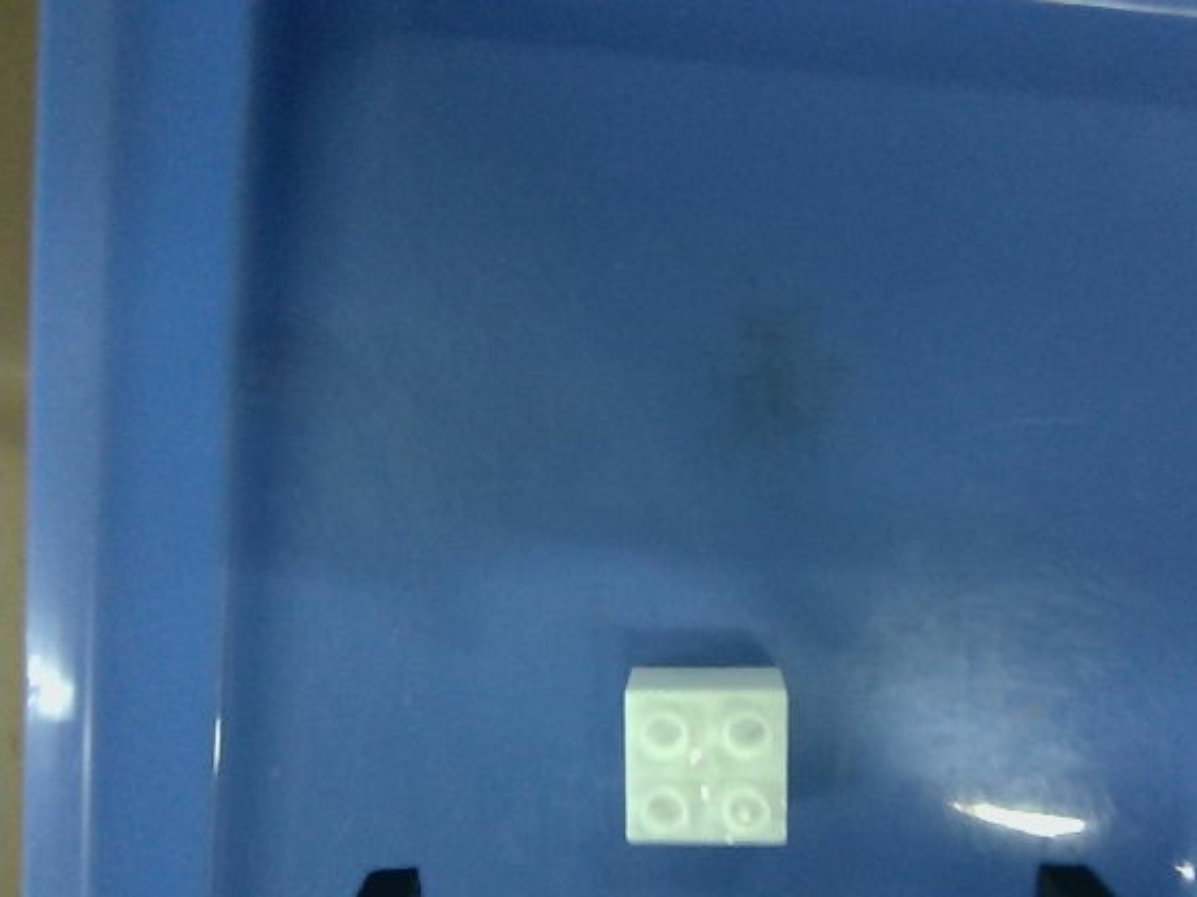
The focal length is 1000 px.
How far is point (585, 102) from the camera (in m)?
0.198
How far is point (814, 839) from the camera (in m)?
0.216
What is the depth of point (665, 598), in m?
0.210
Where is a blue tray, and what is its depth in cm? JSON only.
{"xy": [531, 350], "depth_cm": 20.4}
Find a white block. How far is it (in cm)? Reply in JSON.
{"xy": [704, 727], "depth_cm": 19.3}
